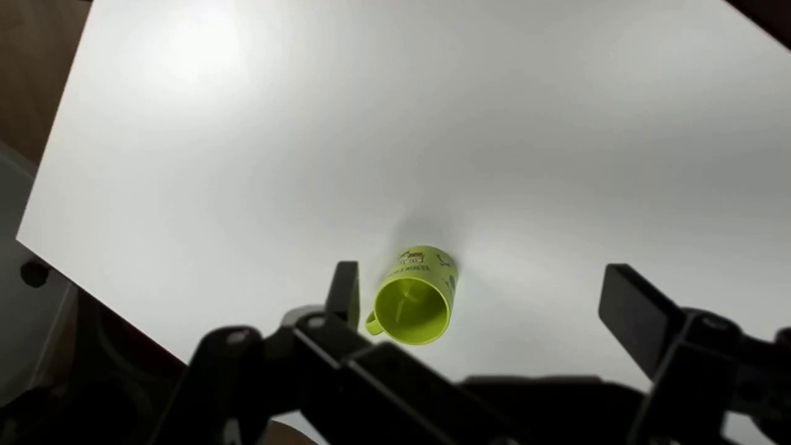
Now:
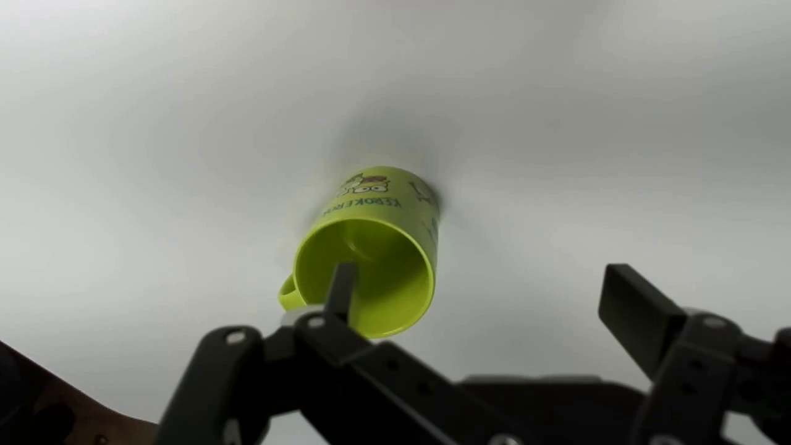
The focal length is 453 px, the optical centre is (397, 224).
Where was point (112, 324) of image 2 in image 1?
hidden
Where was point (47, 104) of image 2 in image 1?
[232, 222]
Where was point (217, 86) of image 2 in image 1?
[326, 207]
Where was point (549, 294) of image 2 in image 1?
[533, 320]
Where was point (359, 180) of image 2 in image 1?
[407, 255]
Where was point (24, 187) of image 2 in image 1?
[214, 270]
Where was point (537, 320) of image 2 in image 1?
[528, 338]
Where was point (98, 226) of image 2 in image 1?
[254, 290]
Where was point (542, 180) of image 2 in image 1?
[516, 249]
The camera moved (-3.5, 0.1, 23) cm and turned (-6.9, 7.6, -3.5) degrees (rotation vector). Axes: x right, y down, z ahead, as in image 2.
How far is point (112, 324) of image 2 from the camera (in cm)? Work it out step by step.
Same point in image 1: hidden, so can't triangulate
Depth ≈ 43.6 cm
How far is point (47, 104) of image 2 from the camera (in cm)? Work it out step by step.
Same point in image 1: (232, 222)
Lens distortion: small
Without the rotation = (232, 222) rotated by (6.9, -7.6, 3.5) degrees = (160, 153)
Parallax in x = 160 - 47 = 113 px
Pixels from centre = 160 - 397 = -237 px
Depth = (focal length · move right - pixels from centre · move ahead) / parallax = (453 · (-3.5) - (-237) · 23) / 113 = (-1585.5 - (-5451)) / 113 = 3865.5 / 113 = 34.2 cm
